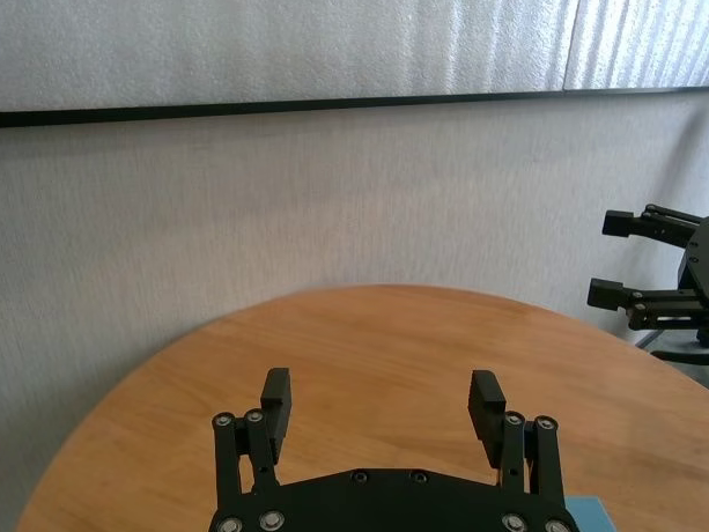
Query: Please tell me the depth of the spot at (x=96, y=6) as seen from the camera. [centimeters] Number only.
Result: 36.0
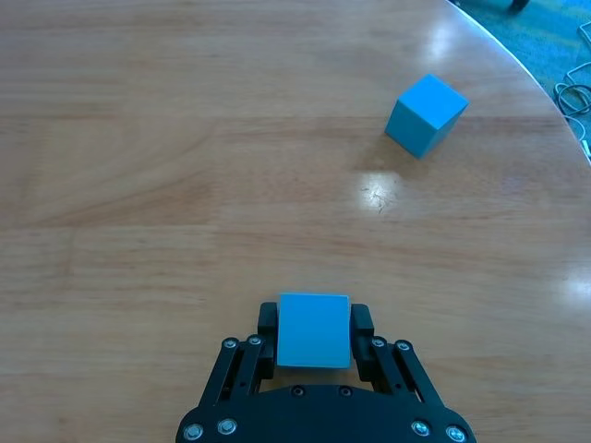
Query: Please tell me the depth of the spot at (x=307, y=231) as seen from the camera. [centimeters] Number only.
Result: 20.4
